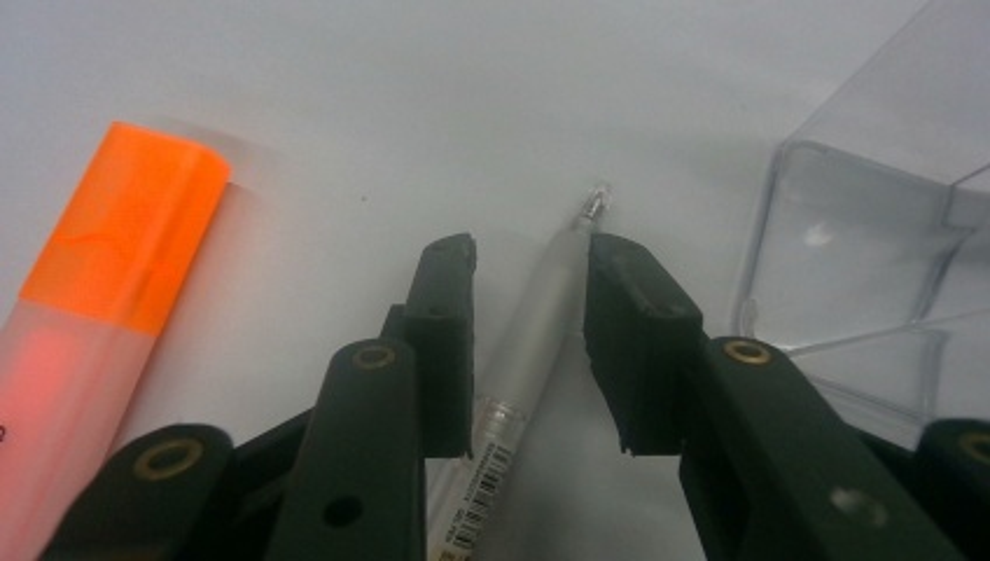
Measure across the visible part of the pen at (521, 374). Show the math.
Physical size ≈ 1.2 cm
Edges: (493, 362), (545, 384)
Size in the image = √((545 − 493)² + (384 − 362)²) = 56 px
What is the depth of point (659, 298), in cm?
7.7
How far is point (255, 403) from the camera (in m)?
0.10
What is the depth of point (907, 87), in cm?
13.3
